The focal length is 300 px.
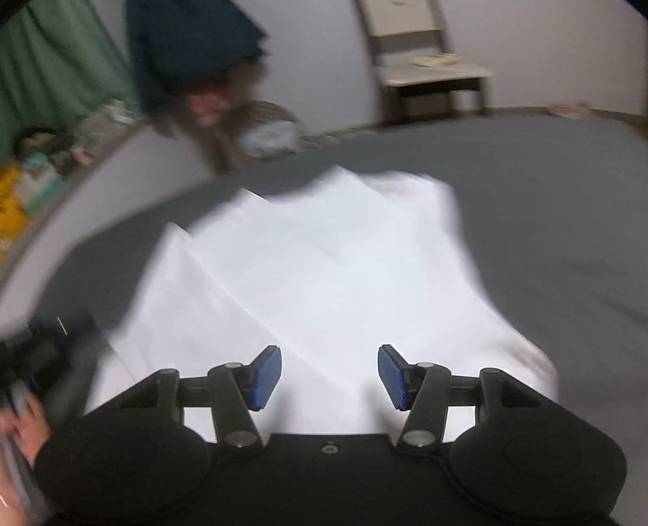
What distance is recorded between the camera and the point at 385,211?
0.928 feet

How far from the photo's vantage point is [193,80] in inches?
38.69

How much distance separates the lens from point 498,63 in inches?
44.13

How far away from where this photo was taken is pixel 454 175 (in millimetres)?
311

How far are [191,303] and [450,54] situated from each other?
4.368ft

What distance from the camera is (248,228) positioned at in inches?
13.56

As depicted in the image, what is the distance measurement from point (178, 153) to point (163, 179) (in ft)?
0.656

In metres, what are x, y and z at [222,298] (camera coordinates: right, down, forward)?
(-0.097, 0.033, 0.279)

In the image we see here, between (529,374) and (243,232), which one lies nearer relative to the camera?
(529,374)

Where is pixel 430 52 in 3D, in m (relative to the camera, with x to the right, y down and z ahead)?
(0.493, -1.005, 1.119)

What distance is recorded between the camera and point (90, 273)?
44.2cm

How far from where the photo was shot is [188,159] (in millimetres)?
1379

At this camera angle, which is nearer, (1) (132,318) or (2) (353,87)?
(1) (132,318)

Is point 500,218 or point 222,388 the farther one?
point 500,218

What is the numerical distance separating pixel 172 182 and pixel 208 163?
0.362 meters

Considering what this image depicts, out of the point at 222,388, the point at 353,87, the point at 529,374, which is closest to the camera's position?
the point at 222,388

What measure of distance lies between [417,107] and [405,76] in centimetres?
48.2

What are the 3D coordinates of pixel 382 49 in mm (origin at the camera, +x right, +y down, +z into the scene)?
(259, -988, 1127)

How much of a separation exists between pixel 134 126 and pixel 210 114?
1.103ft

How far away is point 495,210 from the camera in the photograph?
0.258 m

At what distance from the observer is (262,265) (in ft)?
0.964

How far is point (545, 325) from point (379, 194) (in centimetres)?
20.4

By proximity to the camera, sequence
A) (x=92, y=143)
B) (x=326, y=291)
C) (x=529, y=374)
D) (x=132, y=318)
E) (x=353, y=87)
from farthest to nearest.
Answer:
(x=353, y=87) > (x=92, y=143) > (x=132, y=318) > (x=326, y=291) > (x=529, y=374)
